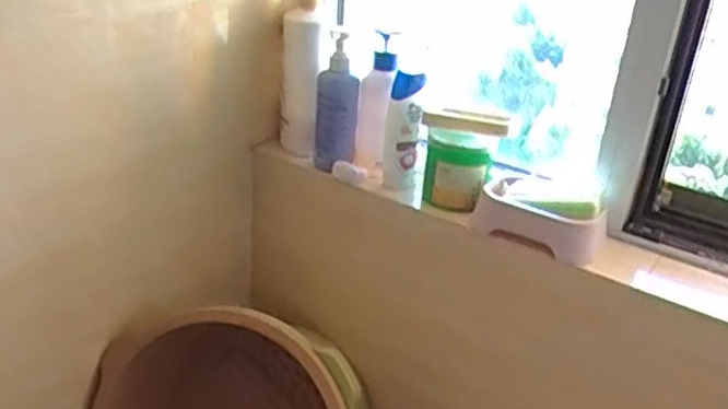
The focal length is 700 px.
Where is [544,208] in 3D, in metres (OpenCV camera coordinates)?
(0.222, 0.005, 0.859)

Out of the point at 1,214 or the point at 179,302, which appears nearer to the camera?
the point at 1,214

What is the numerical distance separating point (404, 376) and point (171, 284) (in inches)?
16.62

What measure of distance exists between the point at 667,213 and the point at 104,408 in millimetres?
820

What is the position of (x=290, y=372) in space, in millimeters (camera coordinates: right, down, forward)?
(-114, 259, 1083)

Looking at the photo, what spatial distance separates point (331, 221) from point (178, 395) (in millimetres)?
349

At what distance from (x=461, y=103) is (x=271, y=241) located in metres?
0.419

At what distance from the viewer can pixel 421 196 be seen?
1015 mm

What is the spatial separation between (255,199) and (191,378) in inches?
12.46

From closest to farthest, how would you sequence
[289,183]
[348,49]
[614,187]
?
[614,187], [348,49], [289,183]

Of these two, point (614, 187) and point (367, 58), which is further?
point (367, 58)

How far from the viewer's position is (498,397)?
3.729 feet

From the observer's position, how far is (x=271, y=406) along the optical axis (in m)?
1.081

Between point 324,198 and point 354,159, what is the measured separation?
85 mm

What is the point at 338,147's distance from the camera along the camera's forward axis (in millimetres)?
1041

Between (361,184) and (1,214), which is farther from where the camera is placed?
(361,184)

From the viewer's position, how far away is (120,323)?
1.017 metres

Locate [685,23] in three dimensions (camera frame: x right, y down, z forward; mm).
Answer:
(369, -208, 805)

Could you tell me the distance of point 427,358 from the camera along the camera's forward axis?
1166 mm

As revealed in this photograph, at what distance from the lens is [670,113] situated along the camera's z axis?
2.819 ft

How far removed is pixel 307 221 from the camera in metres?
1.149

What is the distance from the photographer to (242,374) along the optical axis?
41.64 inches

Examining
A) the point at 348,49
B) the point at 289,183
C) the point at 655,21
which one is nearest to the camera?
the point at 655,21
